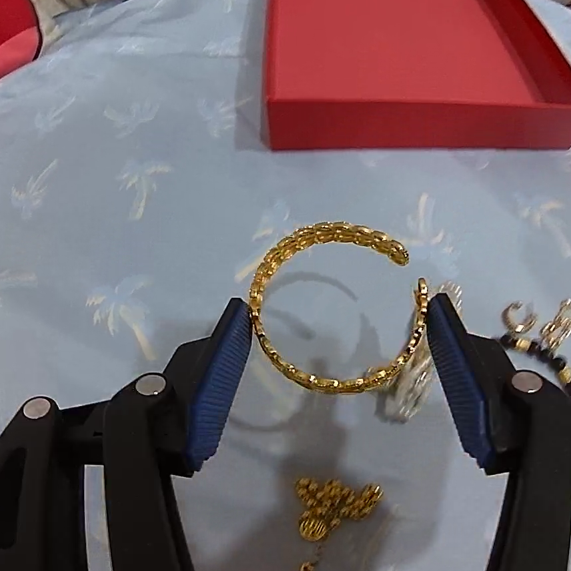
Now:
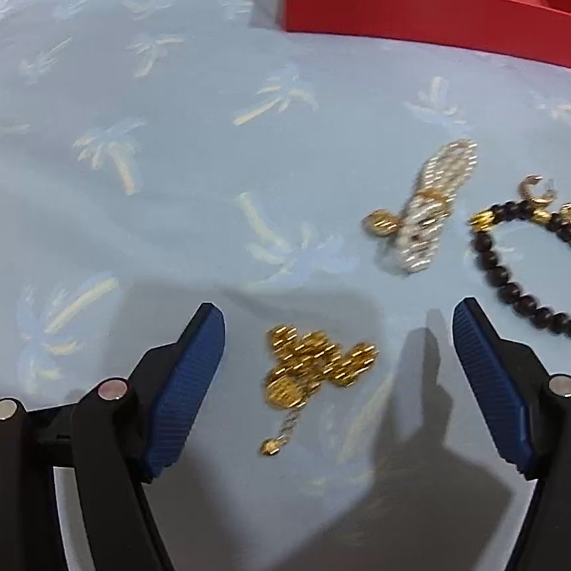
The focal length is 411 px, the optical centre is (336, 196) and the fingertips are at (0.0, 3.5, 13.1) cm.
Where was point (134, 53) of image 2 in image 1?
[123, 186]
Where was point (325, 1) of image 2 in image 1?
[307, 123]
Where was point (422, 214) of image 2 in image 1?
[416, 370]
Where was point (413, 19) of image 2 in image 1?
[396, 129]
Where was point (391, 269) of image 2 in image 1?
[390, 418]
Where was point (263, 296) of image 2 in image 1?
[286, 453]
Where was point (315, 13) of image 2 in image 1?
[298, 135]
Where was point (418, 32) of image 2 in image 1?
[402, 139]
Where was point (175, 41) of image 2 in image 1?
[162, 169]
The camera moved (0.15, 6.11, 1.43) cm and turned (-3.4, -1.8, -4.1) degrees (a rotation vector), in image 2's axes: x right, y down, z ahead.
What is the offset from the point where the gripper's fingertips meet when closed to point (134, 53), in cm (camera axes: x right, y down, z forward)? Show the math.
Same point in image 1: (123, 186)
Lens distortion: too large to triangulate
Depth by eye ≈ 22.9 cm
Right of the camera ≈ -12.9 cm
Down from the camera ≈ -9.2 cm
Offset = (right, down, depth) - fingertips = (-12.9, -9.2, 22.9) - (0.0, 3.5, 13.1) = (-12.9, -12.7, 9.8) cm
Between the fingers? no
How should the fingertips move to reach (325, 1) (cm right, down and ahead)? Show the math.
Same point in image 1: (307, 123)
Lens distortion: too large to triangulate
Depth by eye ≈ 23.6 cm
Right of the camera ≈ -0.7 cm
Down from the camera ≈ -12.2 cm
Offset = (right, down, depth) - fingertips = (-0.7, -12.2, 23.6) - (0.0, 3.5, 13.1) = (-0.7, -15.7, 10.5) cm
Between the fingers? no
